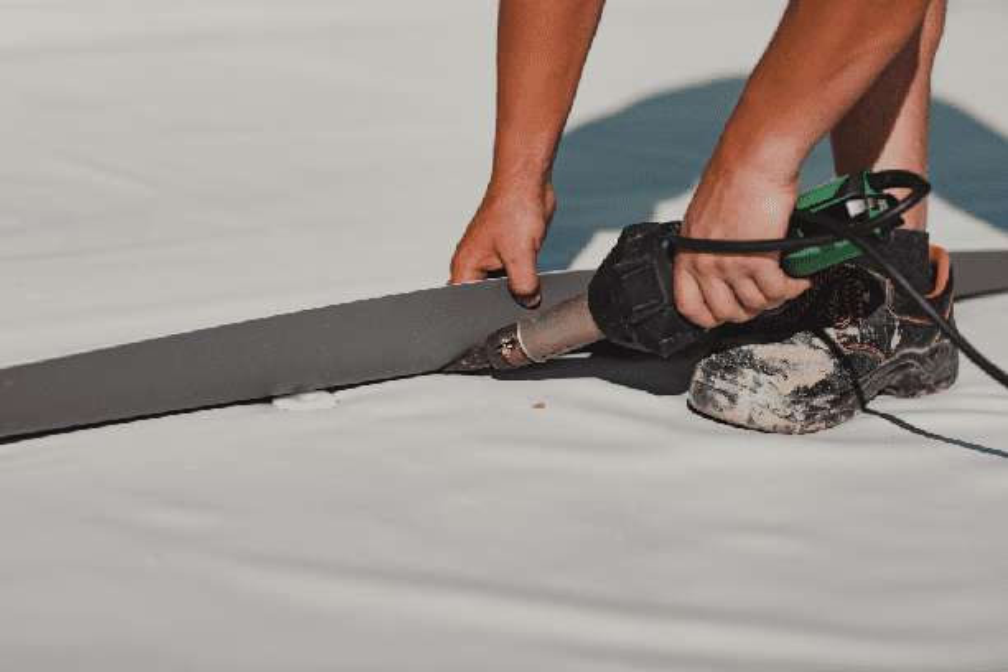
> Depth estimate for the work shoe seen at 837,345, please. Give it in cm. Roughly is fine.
around 109 centimetres
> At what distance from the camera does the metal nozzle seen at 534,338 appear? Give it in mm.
around 1108 millimetres
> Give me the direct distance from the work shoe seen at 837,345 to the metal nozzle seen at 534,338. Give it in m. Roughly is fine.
around 0.24 metres
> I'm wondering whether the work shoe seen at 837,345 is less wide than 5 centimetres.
no
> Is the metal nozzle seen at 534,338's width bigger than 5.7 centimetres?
no
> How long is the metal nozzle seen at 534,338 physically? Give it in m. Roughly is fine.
around 0.13 metres
